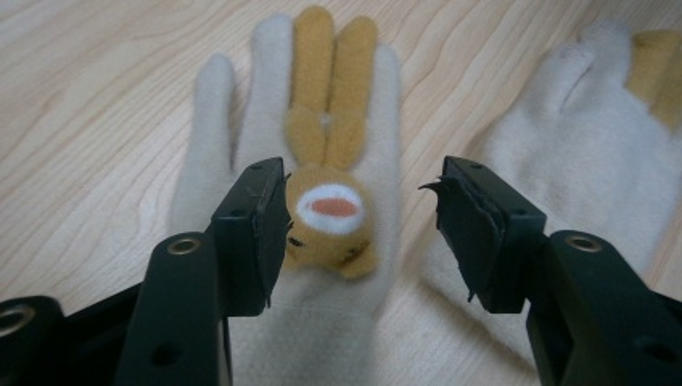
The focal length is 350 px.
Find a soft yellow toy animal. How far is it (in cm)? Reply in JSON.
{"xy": [327, 200], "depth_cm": 12.8}
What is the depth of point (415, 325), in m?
0.142
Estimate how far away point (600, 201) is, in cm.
14.0
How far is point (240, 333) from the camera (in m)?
0.121
